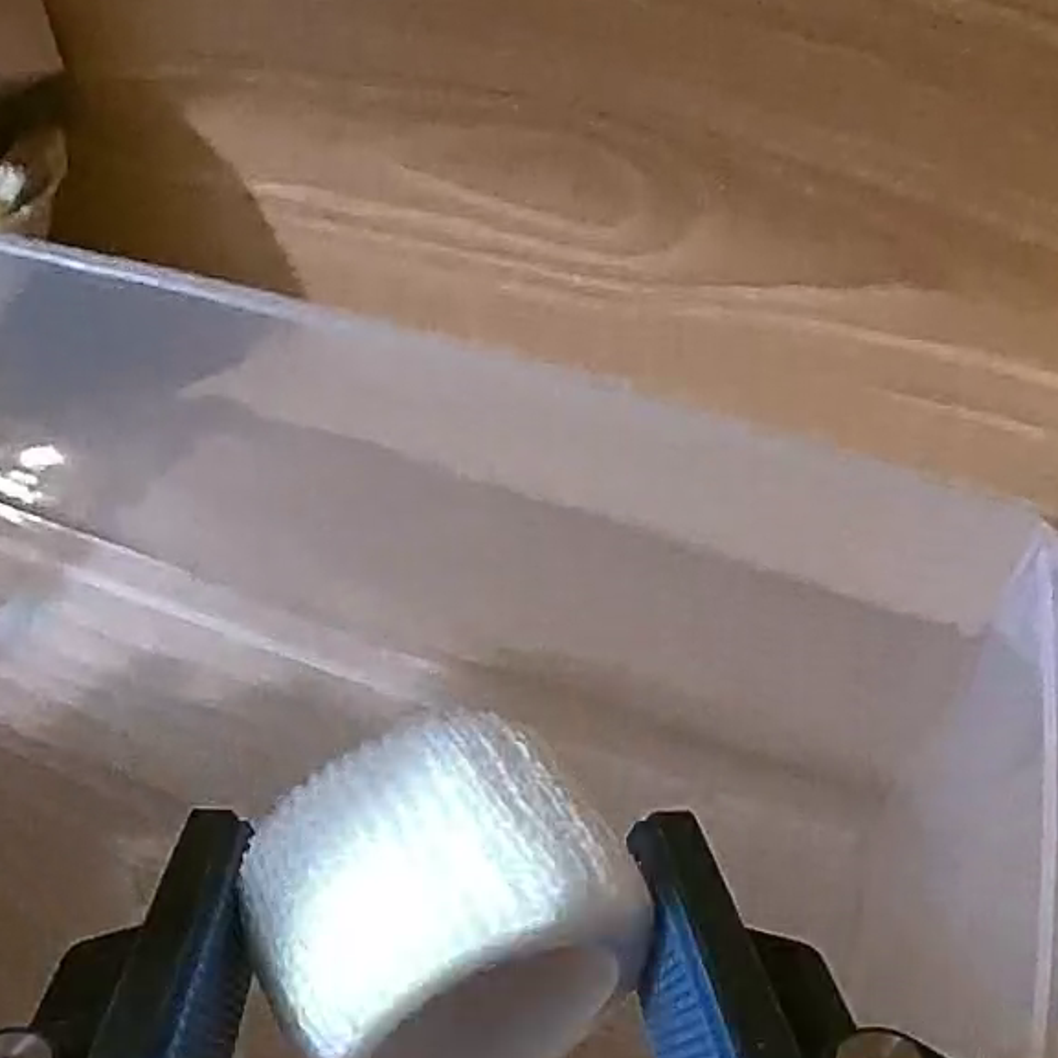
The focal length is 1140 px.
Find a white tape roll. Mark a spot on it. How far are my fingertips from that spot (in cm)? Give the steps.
Where the fingertips would meet: at (440, 881), depth ~ 12.9 cm
White tape roll: at (447, 919), depth ~ 9.2 cm
Forward = object depth - fingertip depth = 9.2 - 12.9 = -3.7 cm
Right of the fingertips ~ 0.0 cm
Down from the fingertips ~ -0.7 cm
Straight-line distance = sqrt(forward**2 + right**2 + down**2) = sqrt((-3.7)**2 + 0.0**2 + (-0.7)**2) = 3.8 cm
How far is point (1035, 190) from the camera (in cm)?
22.8
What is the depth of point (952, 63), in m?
0.22
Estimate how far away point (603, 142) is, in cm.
26.2
